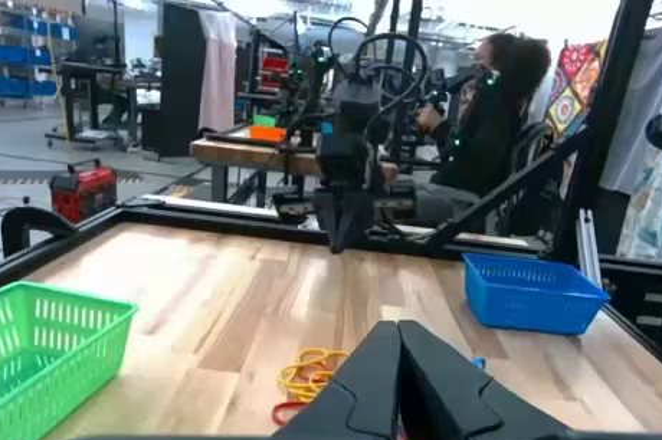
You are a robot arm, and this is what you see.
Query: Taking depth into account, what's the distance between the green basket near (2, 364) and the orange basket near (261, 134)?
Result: My estimate is 1.762 m.
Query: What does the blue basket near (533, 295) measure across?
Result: Looks like 0.160 m.
